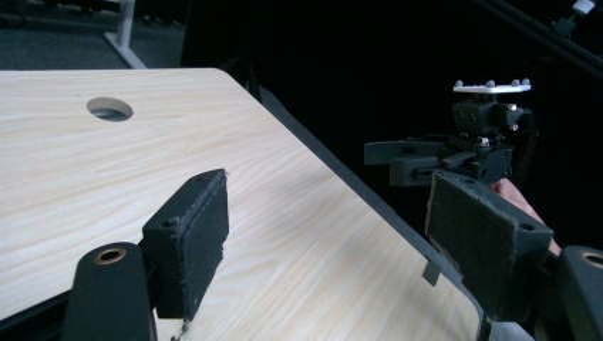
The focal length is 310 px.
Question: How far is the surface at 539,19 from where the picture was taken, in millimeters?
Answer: 983 millimeters

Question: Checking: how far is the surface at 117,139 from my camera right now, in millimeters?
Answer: 356 millimeters

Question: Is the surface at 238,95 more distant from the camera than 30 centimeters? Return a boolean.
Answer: True

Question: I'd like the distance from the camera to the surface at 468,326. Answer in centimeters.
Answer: 40.4 centimeters

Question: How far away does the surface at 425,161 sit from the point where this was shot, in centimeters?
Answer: 26.2 centimeters

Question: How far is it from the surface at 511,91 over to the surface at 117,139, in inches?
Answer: 16.3 inches

